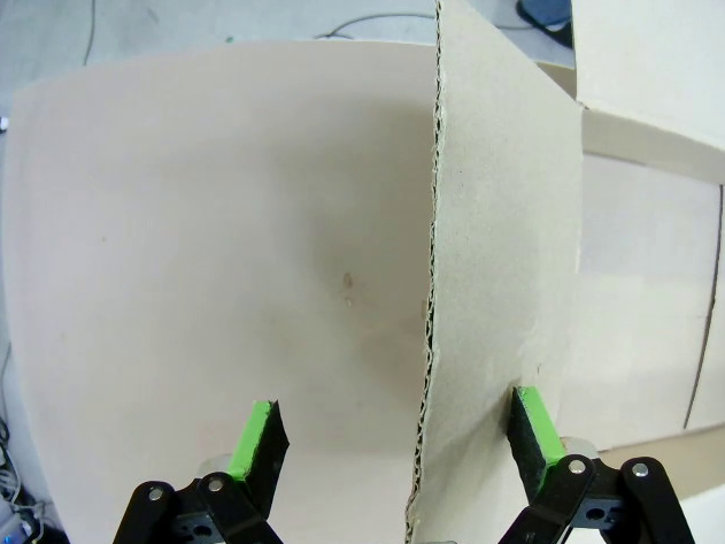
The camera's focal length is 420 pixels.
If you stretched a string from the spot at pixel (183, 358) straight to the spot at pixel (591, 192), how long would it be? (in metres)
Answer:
roughly 0.333 metres
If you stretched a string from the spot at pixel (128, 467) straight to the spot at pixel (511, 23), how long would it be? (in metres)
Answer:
roughly 1.290 metres
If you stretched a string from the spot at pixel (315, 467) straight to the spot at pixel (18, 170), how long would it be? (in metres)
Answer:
roughly 0.362 metres
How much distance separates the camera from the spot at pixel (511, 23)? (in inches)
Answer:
roughly 39.2 inches
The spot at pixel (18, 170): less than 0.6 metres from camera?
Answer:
yes
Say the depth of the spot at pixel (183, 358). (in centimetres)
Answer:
roughly 29.1 centimetres
